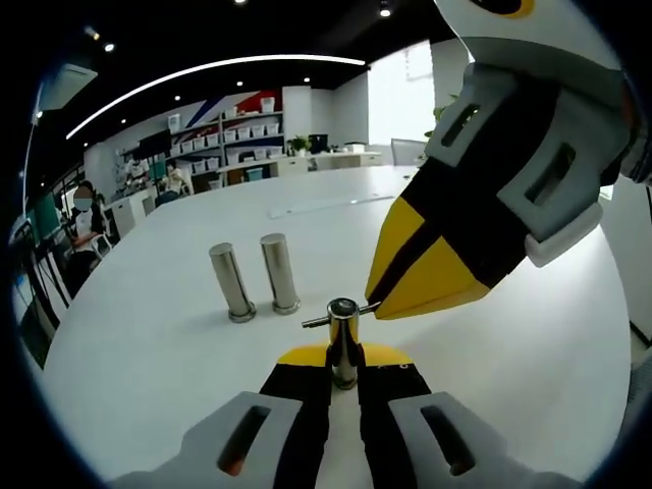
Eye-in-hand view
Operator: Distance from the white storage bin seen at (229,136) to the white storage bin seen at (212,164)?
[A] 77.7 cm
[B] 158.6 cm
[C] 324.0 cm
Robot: A
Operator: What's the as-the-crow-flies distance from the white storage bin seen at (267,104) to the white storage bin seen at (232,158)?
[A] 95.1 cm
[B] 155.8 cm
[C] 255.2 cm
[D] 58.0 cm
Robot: B
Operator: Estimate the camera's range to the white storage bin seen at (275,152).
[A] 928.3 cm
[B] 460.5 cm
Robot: B
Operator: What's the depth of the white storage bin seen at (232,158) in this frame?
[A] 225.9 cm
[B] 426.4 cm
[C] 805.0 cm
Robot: B
